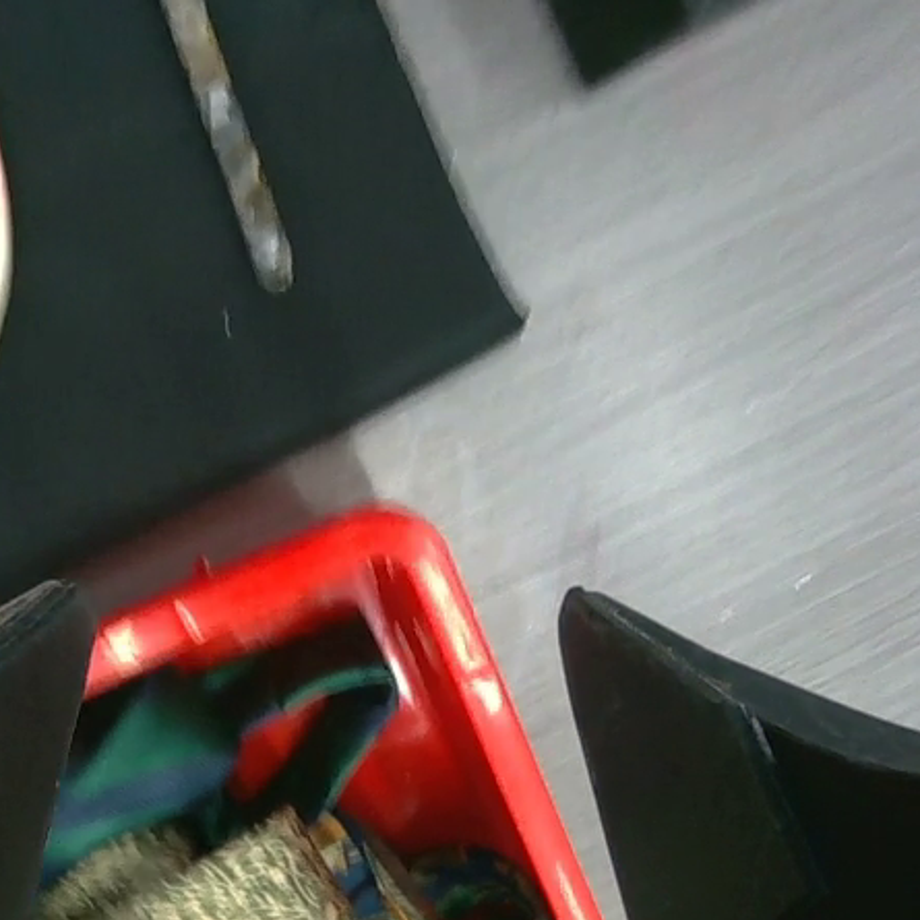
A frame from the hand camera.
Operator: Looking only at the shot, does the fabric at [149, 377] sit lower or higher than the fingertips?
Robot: The fabric at [149, 377] is higher in the shot.
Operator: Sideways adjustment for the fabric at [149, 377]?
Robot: 6.2 cm to the left, more or less.
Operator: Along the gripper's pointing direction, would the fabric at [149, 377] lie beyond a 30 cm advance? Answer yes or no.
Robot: No
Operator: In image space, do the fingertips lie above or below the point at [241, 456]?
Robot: In the photo, the fingertips are below the point at [241, 456].
